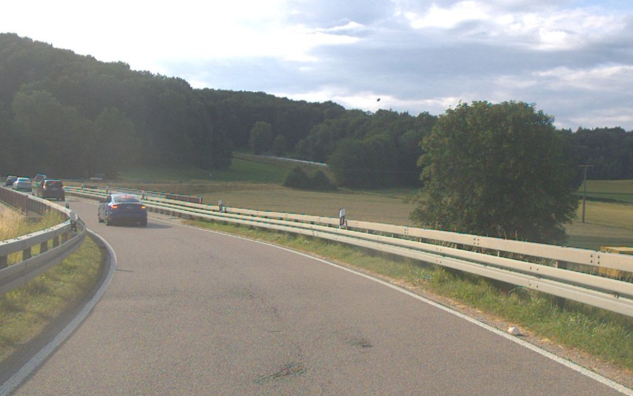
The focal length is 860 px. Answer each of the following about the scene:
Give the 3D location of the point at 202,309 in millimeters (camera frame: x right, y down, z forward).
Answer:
(-1621, 1507, 12226)

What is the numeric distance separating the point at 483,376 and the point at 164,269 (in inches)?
498

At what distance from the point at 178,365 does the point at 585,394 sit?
367cm

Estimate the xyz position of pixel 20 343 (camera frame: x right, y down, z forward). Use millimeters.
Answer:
(-3268, 1527, 9444)

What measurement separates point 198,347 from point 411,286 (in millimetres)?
6557

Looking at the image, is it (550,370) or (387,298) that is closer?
(550,370)

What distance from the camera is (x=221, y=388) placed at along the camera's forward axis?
7.12m

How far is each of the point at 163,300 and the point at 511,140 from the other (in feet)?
136

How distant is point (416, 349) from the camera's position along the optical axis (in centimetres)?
885

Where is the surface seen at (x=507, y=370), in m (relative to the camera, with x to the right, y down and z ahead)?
(1.70, 1.46, 7.78)

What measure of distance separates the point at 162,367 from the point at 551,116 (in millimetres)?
48923

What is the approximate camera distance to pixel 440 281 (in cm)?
1467

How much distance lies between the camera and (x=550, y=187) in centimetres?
5353

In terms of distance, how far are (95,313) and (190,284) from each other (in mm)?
3883

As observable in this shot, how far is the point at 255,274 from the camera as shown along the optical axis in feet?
57.7

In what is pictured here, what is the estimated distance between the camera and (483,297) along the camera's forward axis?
1256 cm

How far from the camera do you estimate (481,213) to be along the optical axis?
5380 centimetres

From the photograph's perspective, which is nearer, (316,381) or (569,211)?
(316,381)

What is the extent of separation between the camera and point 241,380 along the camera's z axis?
7444mm

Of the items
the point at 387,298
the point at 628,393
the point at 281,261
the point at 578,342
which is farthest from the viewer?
the point at 281,261

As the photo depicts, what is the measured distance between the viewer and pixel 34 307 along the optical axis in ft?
39.8

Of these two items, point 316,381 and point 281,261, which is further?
point 281,261

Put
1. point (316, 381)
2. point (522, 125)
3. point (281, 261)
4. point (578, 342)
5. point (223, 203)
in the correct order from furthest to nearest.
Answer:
point (522, 125) → point (223, 203) → point (281, 261) → point (578, 342) → point (316, 381)
